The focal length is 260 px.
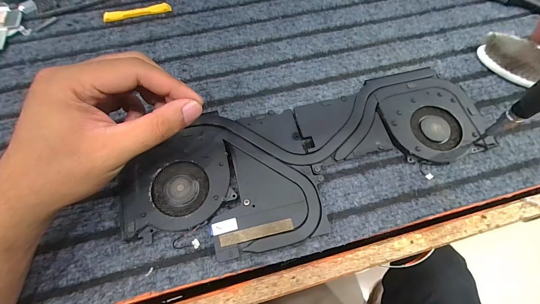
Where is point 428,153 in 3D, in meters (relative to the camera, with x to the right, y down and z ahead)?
(0.148, 0.001, 0.248)

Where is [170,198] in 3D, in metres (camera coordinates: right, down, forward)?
(-0.085, 0.040, 0.227)

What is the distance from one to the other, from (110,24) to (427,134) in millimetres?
377

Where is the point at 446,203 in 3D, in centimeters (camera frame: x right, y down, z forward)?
(15.9, 4.6, 23.8)

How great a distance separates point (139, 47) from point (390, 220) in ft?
1.057

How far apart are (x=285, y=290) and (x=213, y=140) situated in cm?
14.2

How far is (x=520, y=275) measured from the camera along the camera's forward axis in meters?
0.887

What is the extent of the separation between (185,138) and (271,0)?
0.734ft

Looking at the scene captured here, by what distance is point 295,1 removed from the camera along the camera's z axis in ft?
1.124

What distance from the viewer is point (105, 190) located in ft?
0.775

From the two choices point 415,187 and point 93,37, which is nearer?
point 415,187

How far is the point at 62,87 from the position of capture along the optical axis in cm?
14.8

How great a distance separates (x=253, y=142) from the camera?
24.9cm

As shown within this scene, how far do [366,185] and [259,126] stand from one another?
114 millimetres

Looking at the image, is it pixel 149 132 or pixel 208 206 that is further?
pixel 208 206

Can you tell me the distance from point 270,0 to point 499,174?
1.048 ft

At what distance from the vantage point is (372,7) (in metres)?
0.339

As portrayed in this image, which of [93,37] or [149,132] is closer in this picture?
[149,132]

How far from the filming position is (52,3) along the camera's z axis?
1.087 ft

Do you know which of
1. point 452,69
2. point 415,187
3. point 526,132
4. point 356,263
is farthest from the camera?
point 452,69

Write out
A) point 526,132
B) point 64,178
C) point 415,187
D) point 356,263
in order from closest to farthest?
1. point 64,178
2. point 356,263
3. point 415,187
4. point 526,132

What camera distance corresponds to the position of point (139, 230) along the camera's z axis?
216 millimetres

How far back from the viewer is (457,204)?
238mm
